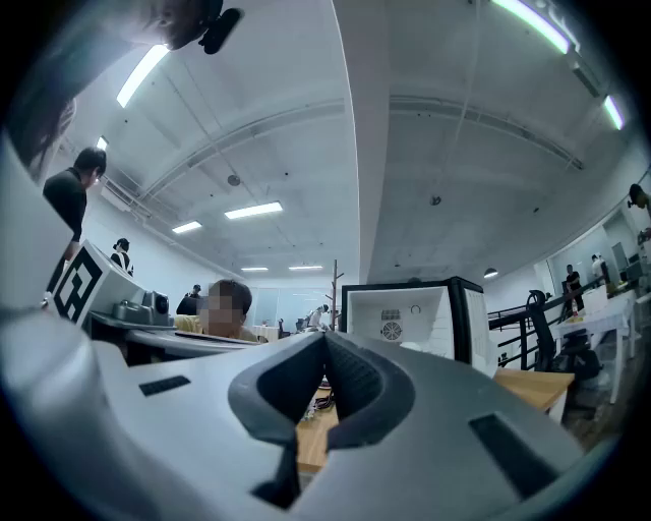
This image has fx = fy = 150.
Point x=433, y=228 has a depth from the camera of 322 cm.
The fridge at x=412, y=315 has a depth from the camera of 62 cm.
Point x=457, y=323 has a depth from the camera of 39 cm.
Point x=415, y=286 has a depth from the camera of 49 cm.
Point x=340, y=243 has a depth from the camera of 435 cm.
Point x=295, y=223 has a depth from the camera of 367 cm.
